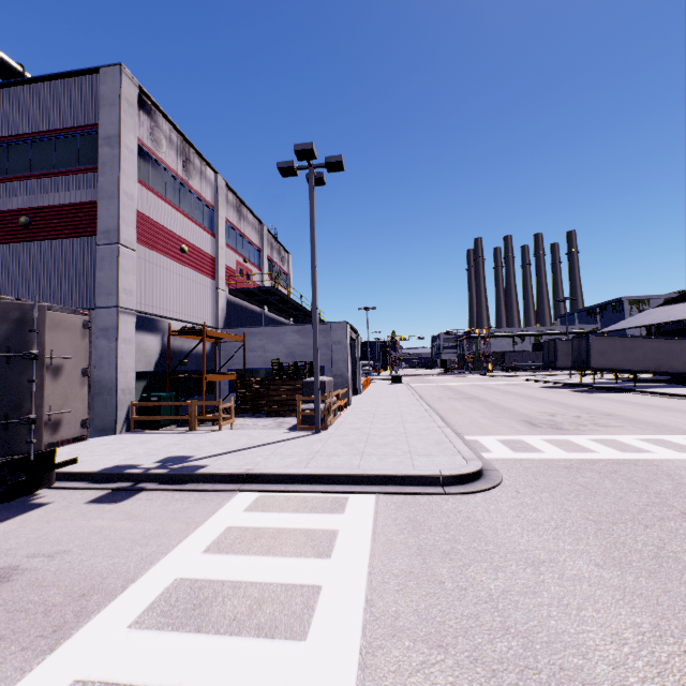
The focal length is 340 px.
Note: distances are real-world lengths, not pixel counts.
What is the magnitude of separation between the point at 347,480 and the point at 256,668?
14.7ft

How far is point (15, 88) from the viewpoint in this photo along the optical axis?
14891mm

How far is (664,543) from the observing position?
187 inches

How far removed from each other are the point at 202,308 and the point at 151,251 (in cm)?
468

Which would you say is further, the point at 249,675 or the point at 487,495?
the point at 487,495

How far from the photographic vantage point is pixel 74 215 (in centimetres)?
1410

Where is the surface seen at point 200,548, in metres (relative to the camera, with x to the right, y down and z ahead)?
(-2.08, 3.01, 5.03)

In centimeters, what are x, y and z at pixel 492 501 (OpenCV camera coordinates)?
(279, 295, 639)

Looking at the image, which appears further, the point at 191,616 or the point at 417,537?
the point at 417,537

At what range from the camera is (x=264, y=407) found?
19.8 metres

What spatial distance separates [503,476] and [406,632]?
5.35 meters

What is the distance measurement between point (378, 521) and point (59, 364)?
22.7 feet

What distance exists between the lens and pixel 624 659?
2.95 m

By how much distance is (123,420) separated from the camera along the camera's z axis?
13.4 metres

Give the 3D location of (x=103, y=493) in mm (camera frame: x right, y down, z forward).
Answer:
(-5203, 3271, 7449)

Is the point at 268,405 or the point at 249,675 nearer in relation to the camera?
the point at 249,675

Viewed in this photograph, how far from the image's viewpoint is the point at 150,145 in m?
15.9

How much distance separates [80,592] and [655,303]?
333 feet

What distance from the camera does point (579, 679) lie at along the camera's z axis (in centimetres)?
279

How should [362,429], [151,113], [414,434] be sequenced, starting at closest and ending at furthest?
[414,434] → [362,429] → [151,113]

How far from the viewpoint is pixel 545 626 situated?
3348mm

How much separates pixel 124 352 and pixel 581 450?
1611 centimetres

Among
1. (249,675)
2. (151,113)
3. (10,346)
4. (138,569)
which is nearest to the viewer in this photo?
(249,675)
